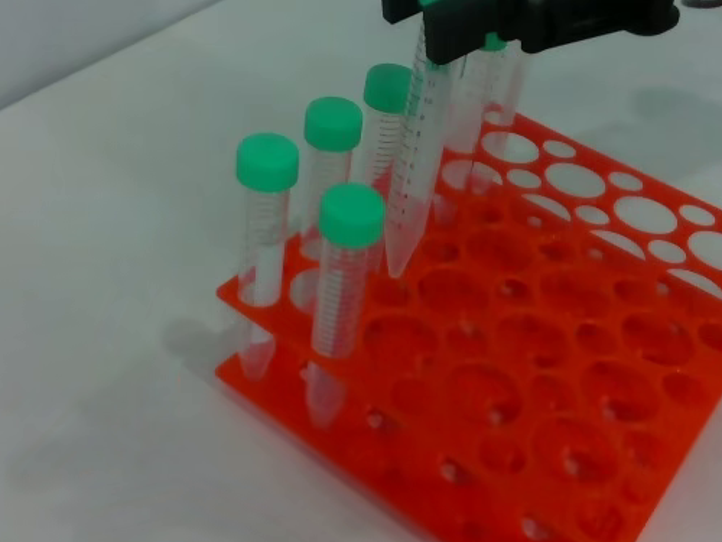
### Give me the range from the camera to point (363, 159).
Maybe 359 millimeters.

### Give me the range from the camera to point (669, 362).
Maybe 352 millimeters.

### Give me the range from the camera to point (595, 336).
Maybe 352 millimeters.

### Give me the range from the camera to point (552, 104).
Maybe 565 millimeters.

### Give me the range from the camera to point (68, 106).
Maybe 489 millimeters.

